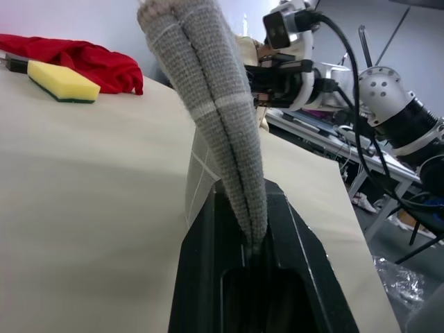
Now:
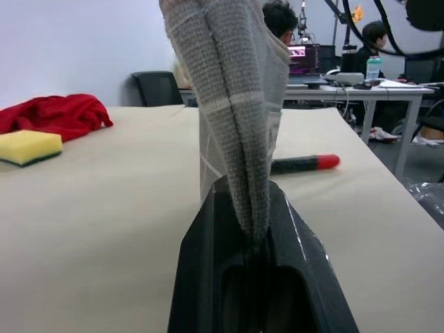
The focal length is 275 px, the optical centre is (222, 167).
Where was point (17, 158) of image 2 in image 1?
[57, 92]
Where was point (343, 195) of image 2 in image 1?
[321, 239]
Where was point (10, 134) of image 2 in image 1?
[56, 67]
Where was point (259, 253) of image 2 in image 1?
on the gripper
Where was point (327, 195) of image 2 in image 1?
hidden
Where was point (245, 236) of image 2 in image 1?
on the gripper
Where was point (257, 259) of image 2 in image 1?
on the gripper
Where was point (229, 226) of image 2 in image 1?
on the gripper
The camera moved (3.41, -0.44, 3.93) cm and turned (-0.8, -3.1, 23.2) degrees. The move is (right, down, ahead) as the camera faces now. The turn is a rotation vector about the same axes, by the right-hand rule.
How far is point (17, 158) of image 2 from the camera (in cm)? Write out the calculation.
Match in image 1: (57, 92)
Lens distortion: small
With the camera's turn undone = (57, 92) rotated by (0.8, 3.1, -23.2) degrees = (60, 157)
Disparity in x = 60 - 17 = 43 px
Pixels from centre = 60 - 222 = -162 px
Depth = (focal length * move right - pixels from centre * move ahead) / disparity = (275 * 3.41 - (-162) * 3.93) / 43 = (937.75 - (-636.66)) / 43 = 1574.41 / 43 = 36.6 cm
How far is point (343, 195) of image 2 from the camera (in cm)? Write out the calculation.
Match in image 1: (321, 239)
Lens distortion: small
With the camera's turn undone = (321, 239) rotated by (0.8, 3.1, -23.2) degrees = (358, 188)
Disparity in x = 358 - 343 = 15 px
Pixels from centre = 358 - 222 = 136 px
Depth = (focal length * move right - pixels from centre * move ahead) / disparity = (275 * 3.41 - 136 * 3.93) / 15 = (937.75 - 534.48) / 15 = 403.27 / 15 = 26.9 cm
